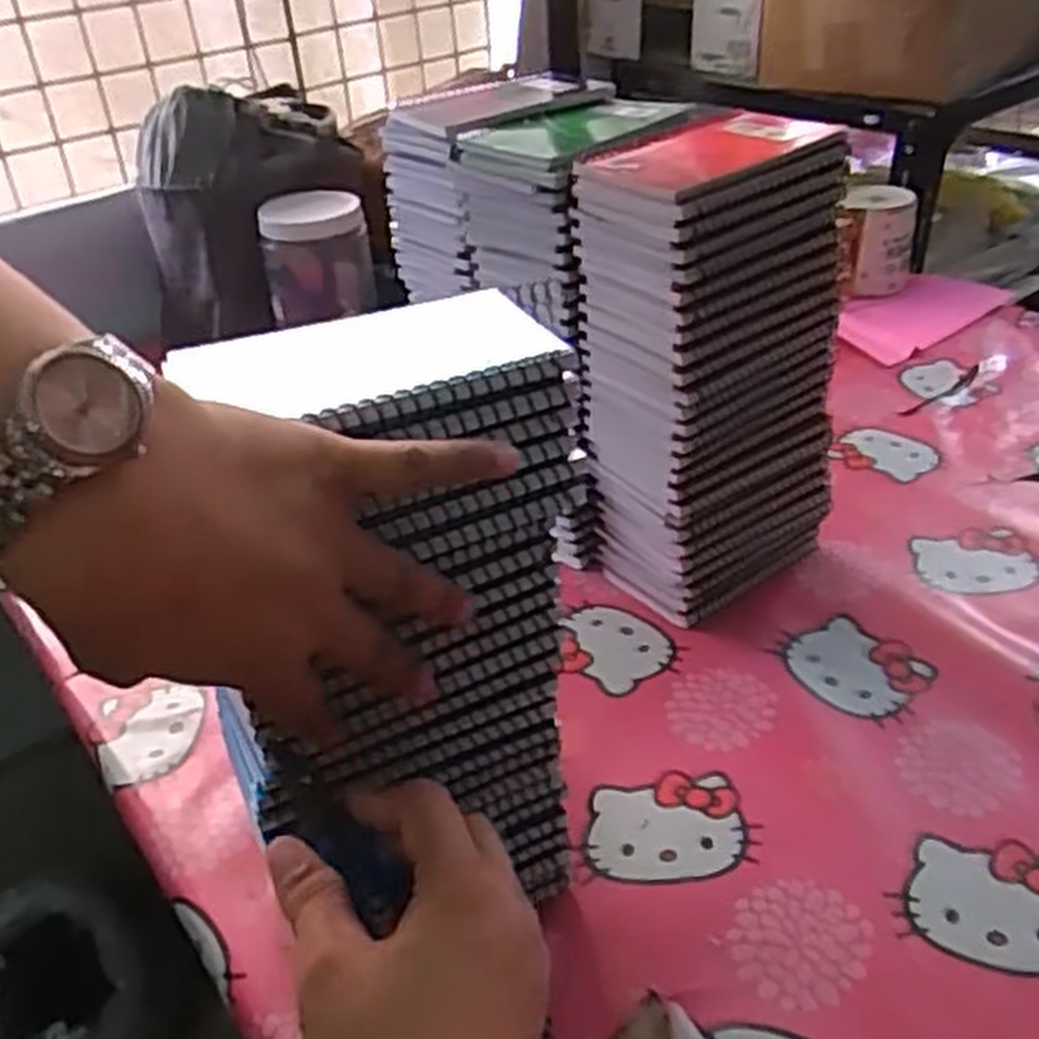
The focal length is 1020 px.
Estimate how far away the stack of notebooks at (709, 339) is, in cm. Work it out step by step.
Edges: (699, 121), (699, 622)
Actual size: about 31.2 cm
Size in the image = 622 - 121 = 501 px
Depth = focal length * actual size / size in the image = 1020 * 31.2 / 501 = 63.5 cm
